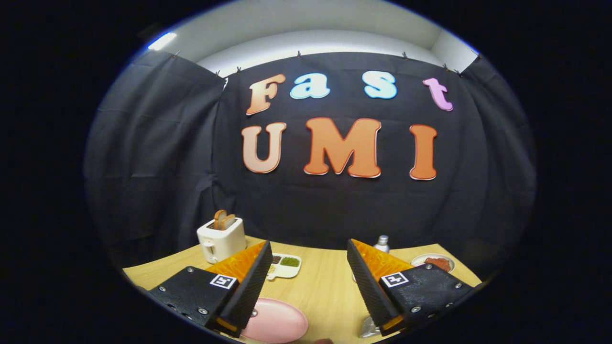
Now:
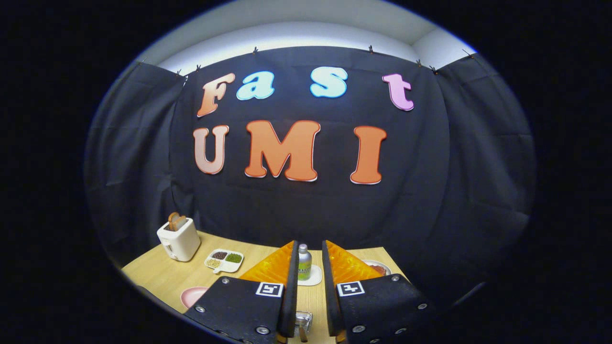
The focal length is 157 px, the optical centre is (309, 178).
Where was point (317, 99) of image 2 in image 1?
[372, 100]
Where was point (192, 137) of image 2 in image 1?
[241, 136]
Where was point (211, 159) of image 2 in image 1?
[264, 158]
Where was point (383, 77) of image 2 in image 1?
[424, 81]
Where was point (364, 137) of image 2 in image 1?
[419, 135]
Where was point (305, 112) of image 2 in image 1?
[363, 111]
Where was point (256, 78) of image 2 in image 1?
[308, 79]
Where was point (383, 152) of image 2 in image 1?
[435, 149]
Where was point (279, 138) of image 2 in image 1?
[342, 135]
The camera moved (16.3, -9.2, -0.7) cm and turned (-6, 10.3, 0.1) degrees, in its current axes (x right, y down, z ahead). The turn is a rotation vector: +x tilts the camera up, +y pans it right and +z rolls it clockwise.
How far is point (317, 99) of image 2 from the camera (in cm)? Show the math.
Match in image 1: (372, 100)
Lens distortion: too large to triangulate
Estimated depth: about 64.1 cm
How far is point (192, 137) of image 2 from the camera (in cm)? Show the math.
Match in image 1: (241, 136)
Lens distortion: too large to triangulate
Estimated depth: about 77.0 cm
